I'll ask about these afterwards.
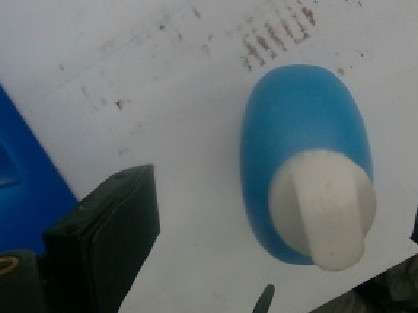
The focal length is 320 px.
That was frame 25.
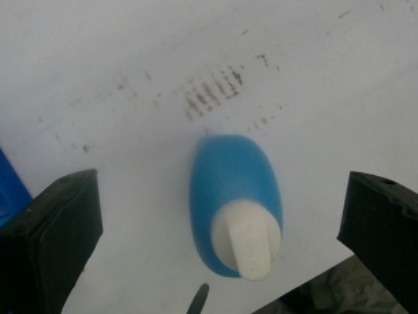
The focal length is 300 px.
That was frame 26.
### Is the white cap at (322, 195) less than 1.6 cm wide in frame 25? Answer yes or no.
no

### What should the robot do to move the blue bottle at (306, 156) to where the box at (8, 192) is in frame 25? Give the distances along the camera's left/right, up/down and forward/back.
18.9 cm to the left; 2.5 cm down; 12.2 cm forward

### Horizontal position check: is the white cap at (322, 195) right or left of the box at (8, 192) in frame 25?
right

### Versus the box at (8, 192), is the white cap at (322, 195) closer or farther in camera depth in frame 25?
closer

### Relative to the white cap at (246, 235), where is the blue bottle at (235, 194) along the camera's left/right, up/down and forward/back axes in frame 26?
0.1 cm to the left; 1.6 cm up; 2.4 cm forward

